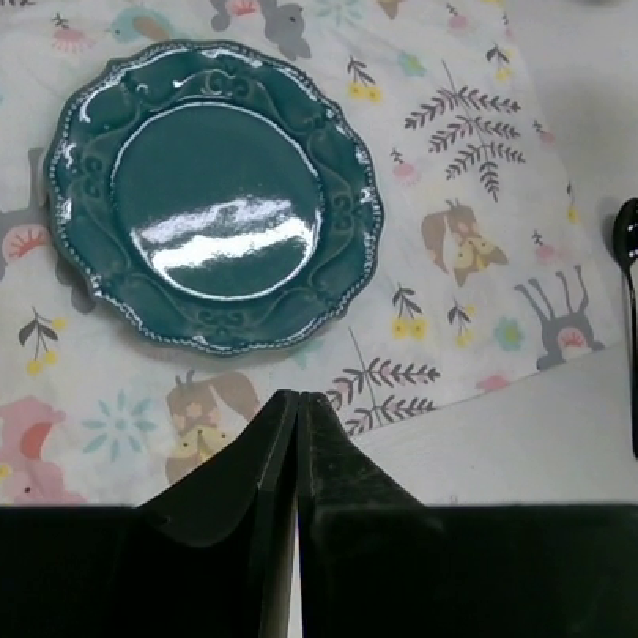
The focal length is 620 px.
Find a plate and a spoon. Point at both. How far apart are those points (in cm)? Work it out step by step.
Plate: pixel (216, 208), depth: about 38.3 cm
Spoon: pixel (634, 222), depth: about 49.1 cm
Gap in the image plane: about 31.6 cm
Depth gap = 49.1 - 38.3 = 10.8 cm
Distance = sqrt(gap in the image plane^2 + depth gap^2) = sqrt(31.6^2 + 10.8^2) = 33.4 cm
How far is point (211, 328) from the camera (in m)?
0.359
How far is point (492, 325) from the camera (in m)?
0.446
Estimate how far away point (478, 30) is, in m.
0.494
